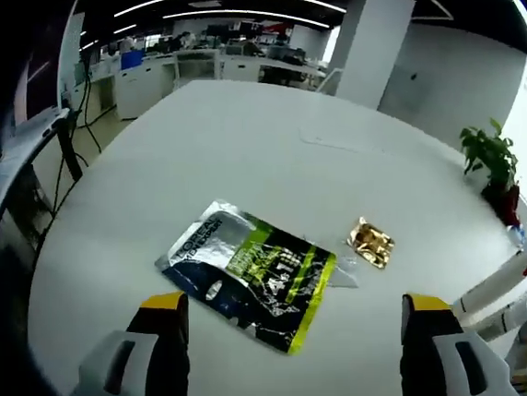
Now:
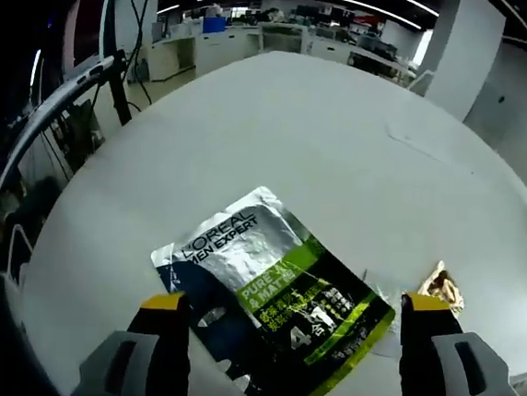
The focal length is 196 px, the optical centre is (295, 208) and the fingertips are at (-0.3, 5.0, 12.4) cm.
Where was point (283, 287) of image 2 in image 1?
[253, 256]
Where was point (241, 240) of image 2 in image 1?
[216, 235]
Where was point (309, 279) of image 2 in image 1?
[267, 248]
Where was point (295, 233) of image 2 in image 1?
[250, 222]
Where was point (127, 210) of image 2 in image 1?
[117, 240]
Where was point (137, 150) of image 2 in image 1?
[105, 192]
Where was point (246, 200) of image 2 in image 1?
[210, 210]
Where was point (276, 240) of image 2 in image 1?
[238, 230]
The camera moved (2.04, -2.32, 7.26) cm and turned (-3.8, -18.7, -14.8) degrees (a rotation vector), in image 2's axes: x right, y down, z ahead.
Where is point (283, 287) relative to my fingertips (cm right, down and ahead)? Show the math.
Same point in image 1: (253, 256)
Lens distortion: small
Without the rotation = (253, 256) rotated by (3.8, 18.7, 14.8) degrees = (308, 238)
Parallax in y = 238 - 287 = -49 px
Pixels from centre = 238 - 208 = 30 px
Depth = (focal length * move down - pixels from centre * move ahead) / parallax = (196 * (-2.32) - 30 * 7.26) / (-49) = (-454.72 - 217.8) / (-49) = -672.52 / (-49) = 13.7 cm
Right of the camera ~ -0.9 cm
Down from the camera ~ 5.9 cm
Offset = (right, down, depth) - fingertips = (-0.9, 5.9, 13.7) - (-0.3, 5.0, 12.4) = (-0.6, 0.9, 1.3) cm
Would closing now pinch that exact spot? maybe
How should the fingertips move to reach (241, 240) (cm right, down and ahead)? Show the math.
Same point in image 1: (216, 235)
Lens distortion: too large to triangulate
Depth ~ 14.7 cm
Right of the camera ~ -4.2 cm
Down from the camera ~ 2.5 cm
Offset = (right, down, depth) - fingertips = (-4.2, 2.5, 14.7) - (-0.3, 5.0, 12.4) = (-3.9, -2.5, 2.3) cm
Would closing now pinch that exact spot? no
